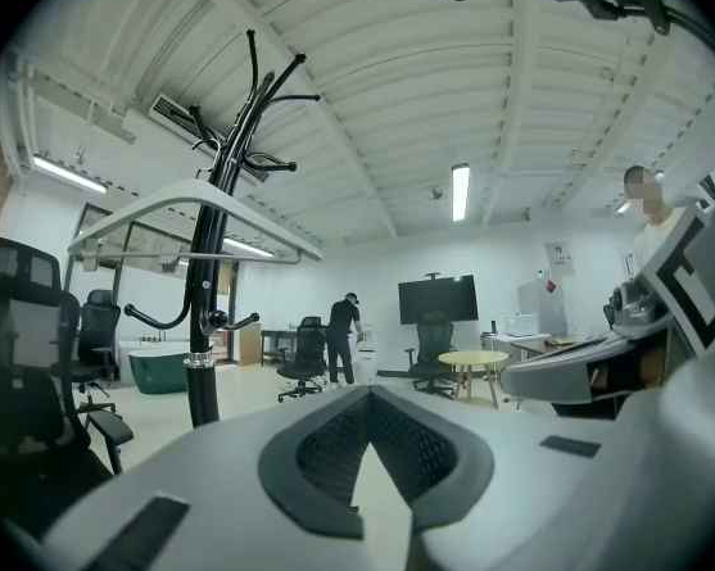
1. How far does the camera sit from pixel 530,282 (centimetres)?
I'd estimate 363.8 cm.
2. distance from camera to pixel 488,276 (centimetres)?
Maybe 473.2 cm.
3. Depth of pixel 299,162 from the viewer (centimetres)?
Looks like 326.7 cm.
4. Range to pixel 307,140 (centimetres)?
It's roughly 276.4 cm from the lens.
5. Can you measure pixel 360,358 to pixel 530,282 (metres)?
Straight line: 4.729 m.
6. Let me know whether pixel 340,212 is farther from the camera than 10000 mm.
No.
